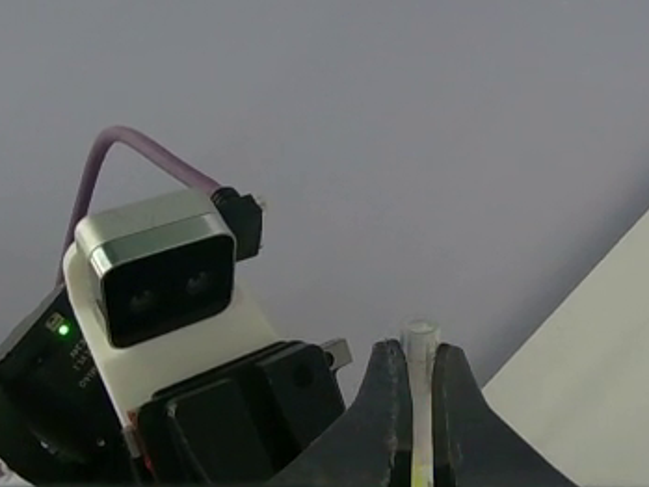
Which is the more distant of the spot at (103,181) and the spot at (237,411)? The spot at (103,181).
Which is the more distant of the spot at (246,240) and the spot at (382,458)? The spot at (246,240).
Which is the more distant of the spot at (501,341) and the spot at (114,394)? The spot at (501,341).
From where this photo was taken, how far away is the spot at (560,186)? 785 millimetres.
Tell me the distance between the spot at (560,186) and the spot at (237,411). 641 millimetres.
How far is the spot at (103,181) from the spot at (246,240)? 494 millimetres.
